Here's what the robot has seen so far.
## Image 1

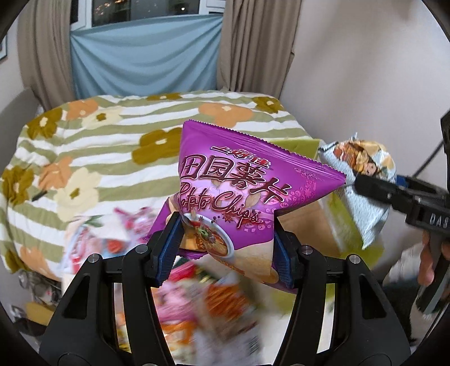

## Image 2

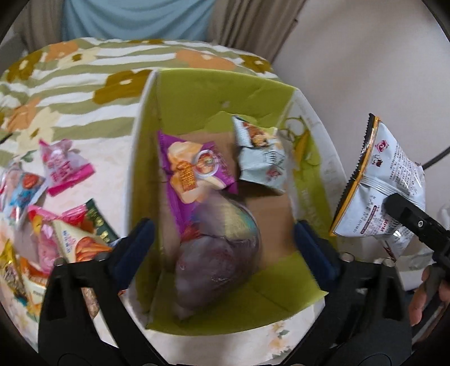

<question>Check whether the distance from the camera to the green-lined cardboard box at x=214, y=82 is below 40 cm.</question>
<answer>yes</answer>
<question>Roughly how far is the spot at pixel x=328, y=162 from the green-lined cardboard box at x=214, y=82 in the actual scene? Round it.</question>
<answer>Just about 21 cm.</answer>
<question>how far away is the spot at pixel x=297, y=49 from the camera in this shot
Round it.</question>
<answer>That's 86 cm.</answer>
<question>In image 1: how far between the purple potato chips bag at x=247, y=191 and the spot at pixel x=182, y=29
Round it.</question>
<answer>Just about 137 cm.</answer>
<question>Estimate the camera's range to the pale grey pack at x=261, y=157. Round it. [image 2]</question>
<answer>Its depth is about 23 cm.</answer>
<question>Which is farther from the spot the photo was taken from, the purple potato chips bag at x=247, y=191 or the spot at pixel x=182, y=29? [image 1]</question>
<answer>I'd go with the spot at pixel x=182, y=29.</answer>
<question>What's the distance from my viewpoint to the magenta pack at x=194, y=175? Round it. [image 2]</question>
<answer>Estimated at 19 cm.</answer>
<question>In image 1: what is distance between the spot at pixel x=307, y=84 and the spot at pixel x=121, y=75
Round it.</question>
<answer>Straight line: 140 cm.</answer>
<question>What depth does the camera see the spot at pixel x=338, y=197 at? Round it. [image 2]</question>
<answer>20 cm or so.</answer>
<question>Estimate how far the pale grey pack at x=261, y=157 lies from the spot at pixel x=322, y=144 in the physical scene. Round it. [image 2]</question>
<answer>I get 10 cm.</answer>
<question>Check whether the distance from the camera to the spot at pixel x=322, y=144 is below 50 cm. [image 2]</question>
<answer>yes</answer>
